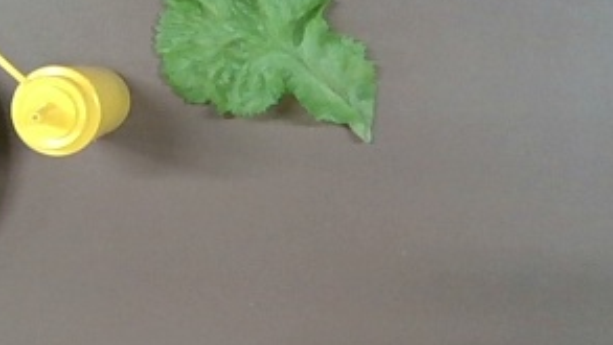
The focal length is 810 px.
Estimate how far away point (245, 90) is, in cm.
54.7
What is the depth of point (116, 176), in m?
0.575
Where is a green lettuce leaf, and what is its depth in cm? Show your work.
Pixel: (245, 38)
Edges: (161, 15), (366, 54)
Span in the image = √((366 - 161)² + (54 - 15)²) = 209 px
Actual span ≈ 14.3 cm
Depth = focal length · actual span / span in the image = 810 · 14.3 / 209 = 55.4 cm
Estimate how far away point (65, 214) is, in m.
0.580
